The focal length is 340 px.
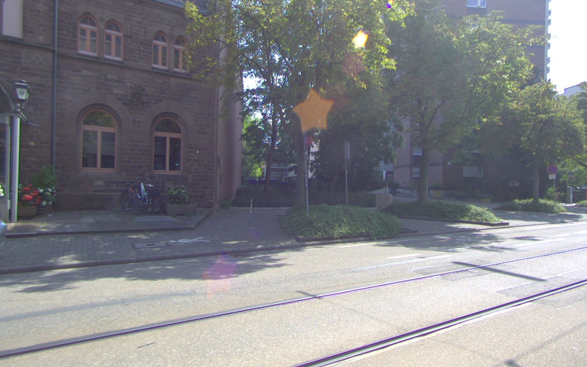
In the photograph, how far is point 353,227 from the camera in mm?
10734

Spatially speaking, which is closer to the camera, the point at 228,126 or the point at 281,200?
the point at 281,200

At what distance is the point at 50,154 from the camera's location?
11.4 metres

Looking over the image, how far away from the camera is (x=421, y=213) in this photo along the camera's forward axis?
55.6 ft

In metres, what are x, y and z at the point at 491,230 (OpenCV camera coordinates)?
(6.95, 1.60, 12.32)

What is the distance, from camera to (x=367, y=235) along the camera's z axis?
10705 mm

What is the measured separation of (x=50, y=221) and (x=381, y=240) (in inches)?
365

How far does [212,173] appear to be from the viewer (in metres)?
15.4

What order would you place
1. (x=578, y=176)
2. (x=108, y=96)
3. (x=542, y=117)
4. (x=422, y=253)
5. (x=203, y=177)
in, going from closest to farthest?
(x=422, y=253) < (x=108, y=96) < (x=203, y=177) < (x=542, y=117) < (x=578, y=176)

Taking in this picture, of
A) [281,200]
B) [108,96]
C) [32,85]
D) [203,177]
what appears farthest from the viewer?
[281,200]

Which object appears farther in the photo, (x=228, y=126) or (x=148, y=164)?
(x=228, y=126)

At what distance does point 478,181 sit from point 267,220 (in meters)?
36.9

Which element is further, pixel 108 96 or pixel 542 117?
pixel 542 117

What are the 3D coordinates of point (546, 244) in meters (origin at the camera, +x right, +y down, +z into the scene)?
(6.71, 1.55, 9.37)

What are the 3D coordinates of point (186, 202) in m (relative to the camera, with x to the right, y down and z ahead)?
(-3.82, 0.65, 12.18)

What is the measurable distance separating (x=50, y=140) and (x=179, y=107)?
4.65 meters

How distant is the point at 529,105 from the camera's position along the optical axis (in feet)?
75.7

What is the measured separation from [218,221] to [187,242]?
3.57 m

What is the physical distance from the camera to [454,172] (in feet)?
136

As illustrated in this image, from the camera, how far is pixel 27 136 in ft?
35.6

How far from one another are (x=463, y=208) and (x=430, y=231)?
5293 mm

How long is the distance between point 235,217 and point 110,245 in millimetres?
5855

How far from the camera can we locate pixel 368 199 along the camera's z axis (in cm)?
2294
